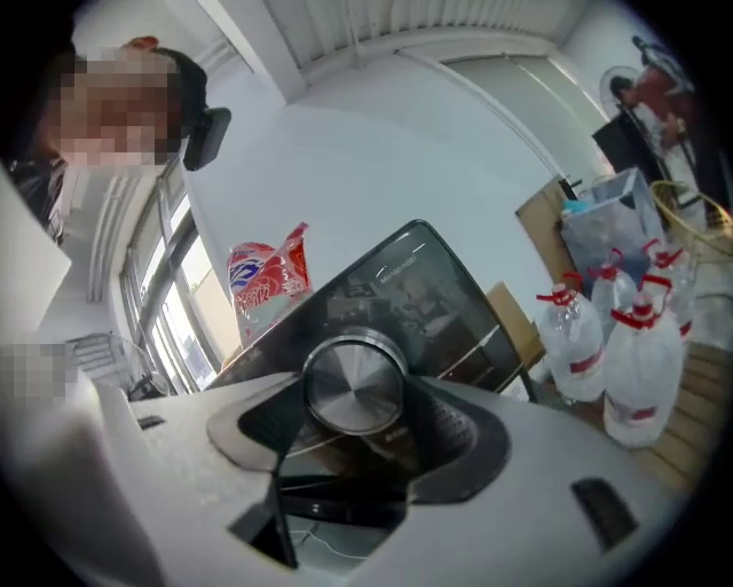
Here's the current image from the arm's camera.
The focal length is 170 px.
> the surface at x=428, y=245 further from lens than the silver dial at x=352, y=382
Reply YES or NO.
YES
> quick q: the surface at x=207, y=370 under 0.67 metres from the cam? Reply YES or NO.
NO
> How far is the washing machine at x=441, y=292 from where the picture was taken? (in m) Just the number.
0.114
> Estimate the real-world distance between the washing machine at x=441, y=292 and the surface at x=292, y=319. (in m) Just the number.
0.103
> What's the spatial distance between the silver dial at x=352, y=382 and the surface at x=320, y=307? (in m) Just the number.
0.049
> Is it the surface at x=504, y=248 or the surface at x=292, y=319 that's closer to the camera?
surface at x=292, y=319
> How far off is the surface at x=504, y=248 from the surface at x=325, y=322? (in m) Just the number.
1.053
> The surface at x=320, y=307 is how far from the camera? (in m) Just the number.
0.109
